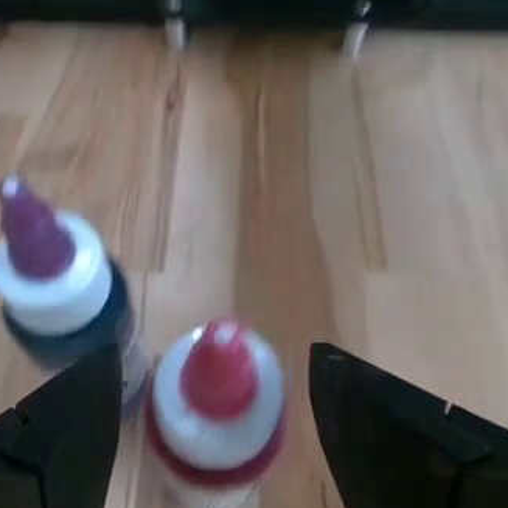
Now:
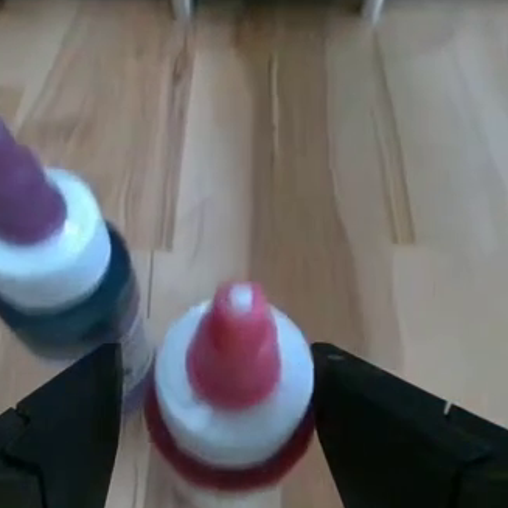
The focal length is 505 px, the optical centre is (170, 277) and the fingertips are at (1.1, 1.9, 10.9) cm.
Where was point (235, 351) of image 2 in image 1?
[220, 374]
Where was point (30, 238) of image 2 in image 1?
[44, 275]
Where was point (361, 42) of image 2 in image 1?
[341, 78]
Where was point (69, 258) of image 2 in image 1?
[76, 291]
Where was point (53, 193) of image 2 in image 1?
[65, 238]
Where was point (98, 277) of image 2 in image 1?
[100, 305]
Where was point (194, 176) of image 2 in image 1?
[185, 203]
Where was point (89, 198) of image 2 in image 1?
[94, 238]
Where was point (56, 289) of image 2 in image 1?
[65, 316]
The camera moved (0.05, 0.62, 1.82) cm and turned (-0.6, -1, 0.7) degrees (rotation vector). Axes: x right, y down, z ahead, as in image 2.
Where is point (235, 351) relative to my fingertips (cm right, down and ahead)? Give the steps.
Match in image 1: (220, 374)
Lens distortion: small
Without the rotation = (220, 374) rotated by (0.6, 1, -0.7) degrees = (230, 368)
Disparity in y = 368 − 351 = 17 px
Pixels from centre = 368 − 277 = 91 px
Depth = (focal length × move down − pixels from centre × move ahead) / disparity = (505 × 0.62 − 91 × 1.82) / 17 = (313.1 − 165.62) / 17 = 147.48 / 17 = 8.7 cm
Right of the camera = (x − centre x) × depth / focal length = (235 − 170) × 8.7 / 505 = 1.1 cm
Down from the camera = (y − centre y) × depth / focal length = (351 − 277) × 8.7 / 505 = 1.3 cm
From the fingertips = (right, down, depth) − fingertips = (1.1, 1.3, 8.7) − (1.1, 1.9, 10.9) = (0.0, -0.6, -2.2) cm
Between the fingers? maybe
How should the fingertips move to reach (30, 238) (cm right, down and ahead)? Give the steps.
Match in image 1: (44, 275)
Lens distortion: small
Without the rotation = (44, 275) rotated by (0.6, 1, -0.7) degrees = (53, 271)
Disparity in y = 271 − 238 = 33 px
Pixels from centre = 271 − 277 = -6 px
Depth = (focal length × move down − pixels from centre × move ahead) / disparity = (505 × 0.62 − (-6) × 1.82) / 33 = (313.1 − (-10.92)) / 33 = 324.02 / 33 = 9.8 cm
Right of the camera = (x − centre x) × depth / focal length = (30 − 170) × 9.8 / 505 = -2.7 cm
Down from the camera = (y − centre y) × depth / focal length = (238 − 277) × 9.8 / 505 = -0.8 cm
From the fingertips = (right, down, depth) − fingertips = (-2.7, -0.8, 9.8) − (1.1, 1.9, 10.9) = (-3.8, -2.7, -1.1) cm
Between the fingers? no
